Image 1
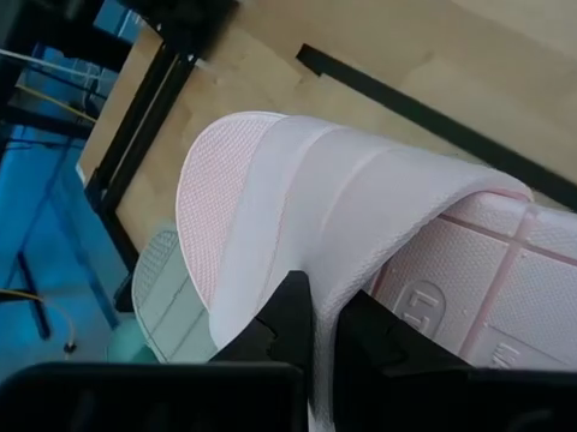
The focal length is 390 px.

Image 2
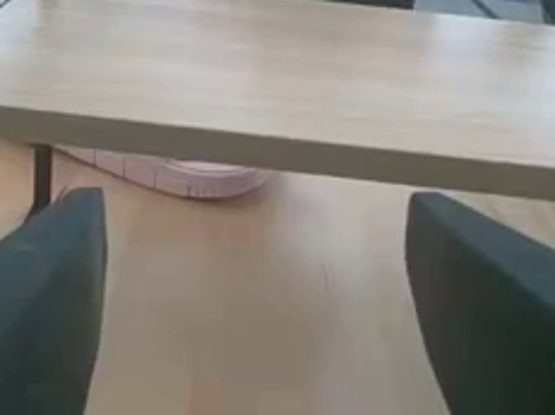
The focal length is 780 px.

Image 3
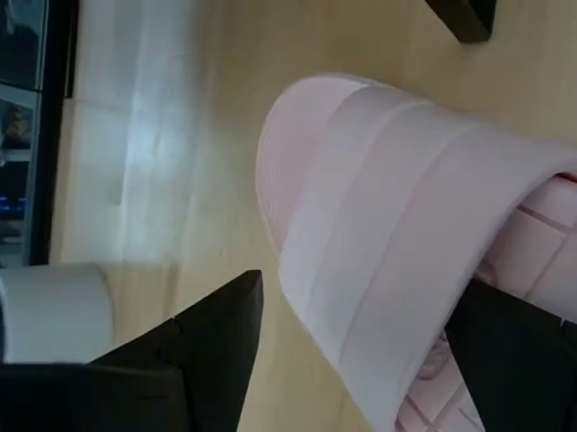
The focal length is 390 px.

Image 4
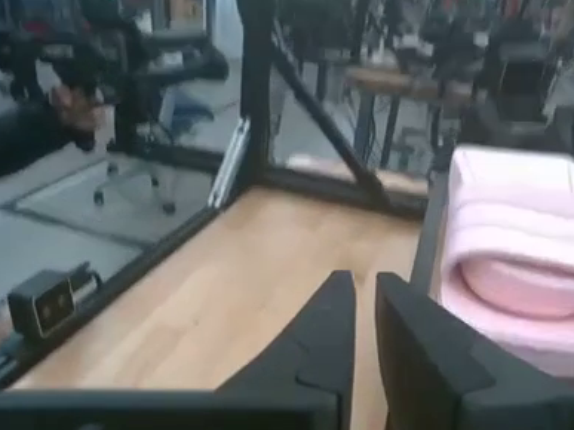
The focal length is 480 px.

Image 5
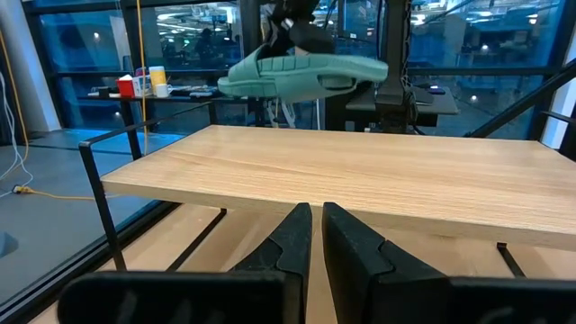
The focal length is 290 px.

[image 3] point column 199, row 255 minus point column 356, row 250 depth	152 millimeters.
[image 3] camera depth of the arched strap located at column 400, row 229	98 millimeters.
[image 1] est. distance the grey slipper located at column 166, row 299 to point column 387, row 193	237 millimeters.
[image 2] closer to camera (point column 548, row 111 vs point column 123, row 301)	Point column 548, row 111.
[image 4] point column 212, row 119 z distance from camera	2623 millimeters.
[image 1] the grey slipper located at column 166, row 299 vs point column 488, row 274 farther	The grey slipper located at column 166, row 299.
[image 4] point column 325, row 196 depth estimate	765 millimeters.
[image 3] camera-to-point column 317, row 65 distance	209 millimeters.
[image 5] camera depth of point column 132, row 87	2302 millimeters.
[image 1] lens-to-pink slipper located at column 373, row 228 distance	88 millimeters.
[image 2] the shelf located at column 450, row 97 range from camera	304 millimeters.
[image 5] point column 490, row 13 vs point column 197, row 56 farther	Point column 197, row 56.
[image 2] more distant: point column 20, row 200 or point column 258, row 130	Point column 20, row 200.
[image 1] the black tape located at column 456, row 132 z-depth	386 millimeters.
